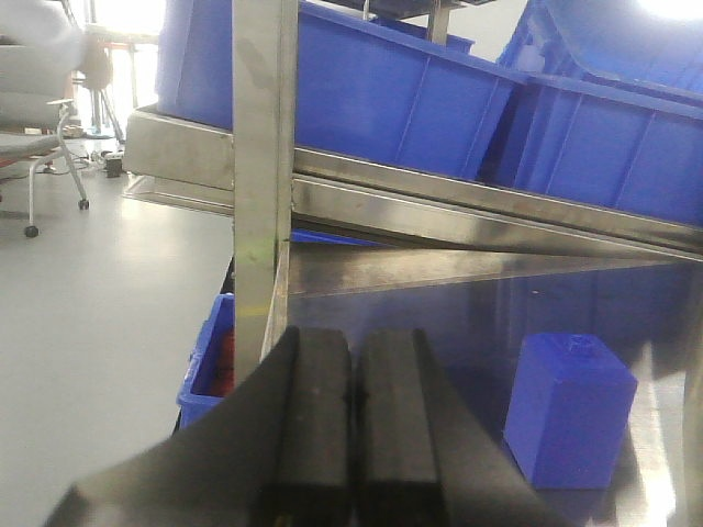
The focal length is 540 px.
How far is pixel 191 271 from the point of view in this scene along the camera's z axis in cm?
215.0

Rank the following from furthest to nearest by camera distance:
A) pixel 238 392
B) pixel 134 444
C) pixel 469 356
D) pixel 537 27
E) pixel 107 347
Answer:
1. pixel 107 347
2. pixel 134 444
3. pixel 537 27
4. pixel 469 356
5. pixel 238 392

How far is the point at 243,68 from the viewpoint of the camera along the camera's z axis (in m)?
0.558

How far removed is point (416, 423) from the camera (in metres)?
0.081

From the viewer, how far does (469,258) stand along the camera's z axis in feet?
2.028

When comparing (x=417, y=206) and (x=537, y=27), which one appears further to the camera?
(x=537, y=27)

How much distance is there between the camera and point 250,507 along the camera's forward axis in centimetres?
6.0

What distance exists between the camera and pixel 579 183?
70.1 cm

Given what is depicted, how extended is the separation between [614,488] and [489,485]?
28.5 centimetres

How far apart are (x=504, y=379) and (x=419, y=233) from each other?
27.4 cm

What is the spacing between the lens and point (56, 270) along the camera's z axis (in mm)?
2067

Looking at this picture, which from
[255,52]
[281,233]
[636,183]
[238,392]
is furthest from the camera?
[636,183]

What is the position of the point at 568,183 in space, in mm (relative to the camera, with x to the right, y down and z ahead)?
(295, -71, 700)

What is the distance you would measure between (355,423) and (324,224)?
0.552 metres

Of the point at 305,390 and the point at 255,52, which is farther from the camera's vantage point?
the point at 255,52

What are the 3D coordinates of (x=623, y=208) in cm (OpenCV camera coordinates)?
(37.4, -4.1, 71.6)

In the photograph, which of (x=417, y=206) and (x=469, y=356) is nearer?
(x=469, y=356)

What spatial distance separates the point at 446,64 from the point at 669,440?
49.5 centimetres

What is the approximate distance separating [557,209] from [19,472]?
3.909 feet

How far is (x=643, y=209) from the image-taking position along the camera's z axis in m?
0.719

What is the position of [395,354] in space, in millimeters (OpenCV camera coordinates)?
(11, 21, 100)

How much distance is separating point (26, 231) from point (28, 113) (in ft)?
1.898

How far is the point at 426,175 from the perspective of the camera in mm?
661
